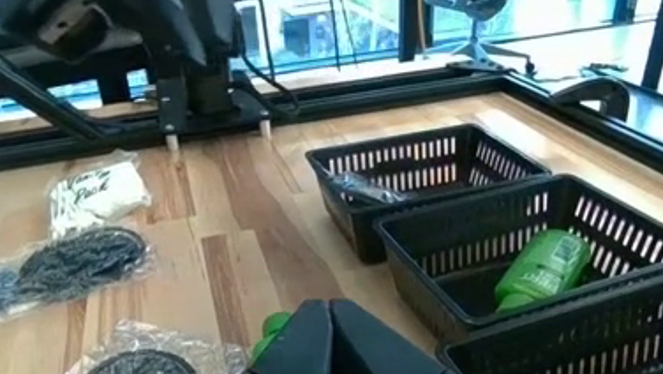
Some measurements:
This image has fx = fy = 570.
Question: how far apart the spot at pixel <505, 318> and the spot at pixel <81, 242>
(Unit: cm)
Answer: 33.0

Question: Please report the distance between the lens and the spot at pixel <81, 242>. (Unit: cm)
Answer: 44.6

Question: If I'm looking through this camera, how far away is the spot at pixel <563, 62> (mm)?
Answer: 3627

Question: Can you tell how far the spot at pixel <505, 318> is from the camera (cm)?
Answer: 28.2

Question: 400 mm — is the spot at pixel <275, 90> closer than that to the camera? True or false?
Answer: false

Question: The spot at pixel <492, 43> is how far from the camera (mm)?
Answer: 3879

